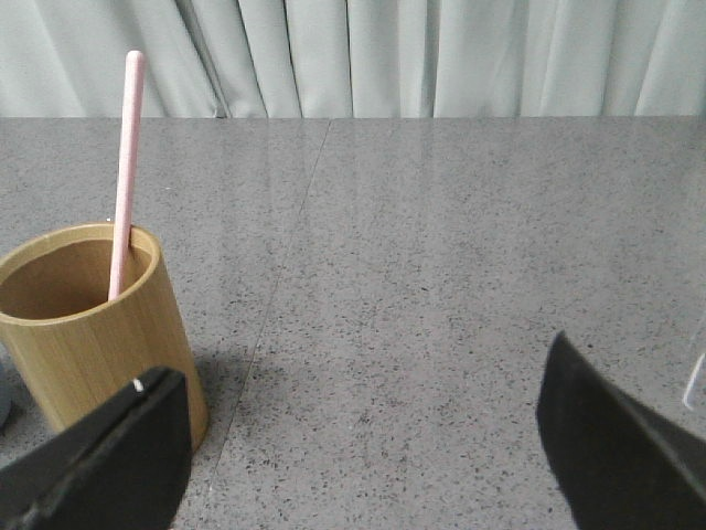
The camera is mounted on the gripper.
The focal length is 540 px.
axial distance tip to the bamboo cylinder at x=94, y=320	116 millimeters
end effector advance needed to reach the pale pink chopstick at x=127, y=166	175 millimeters
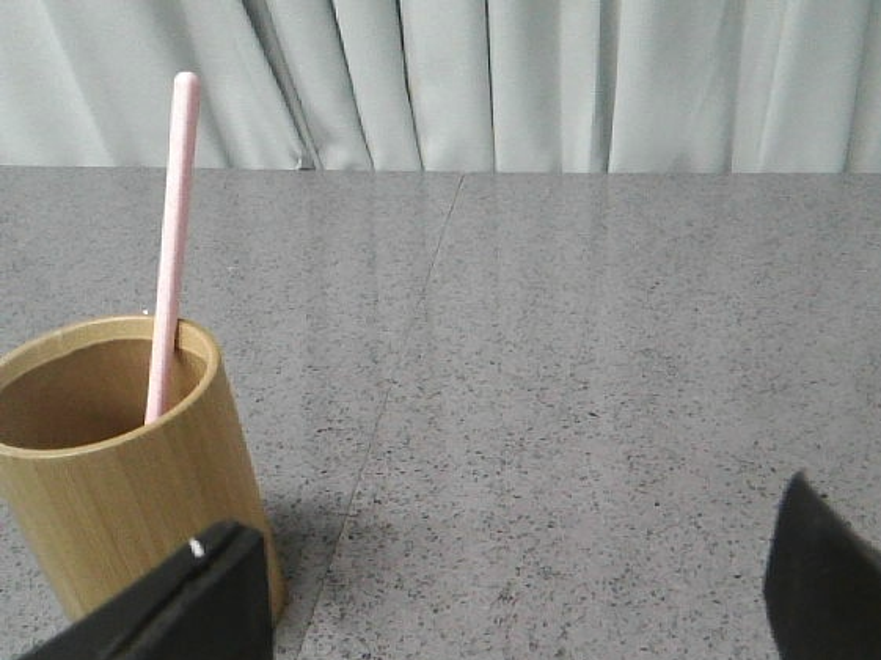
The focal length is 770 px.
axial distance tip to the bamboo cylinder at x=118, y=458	117 millimeters
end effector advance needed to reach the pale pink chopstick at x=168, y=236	177 millimeters
